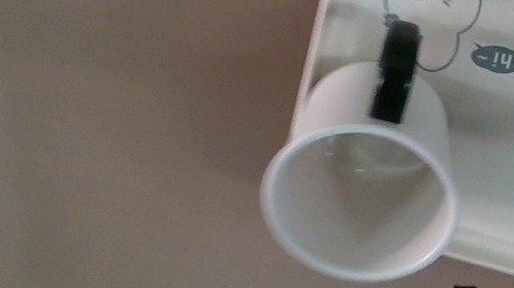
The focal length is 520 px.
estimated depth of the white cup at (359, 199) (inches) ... 12.8
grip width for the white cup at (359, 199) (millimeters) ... 87
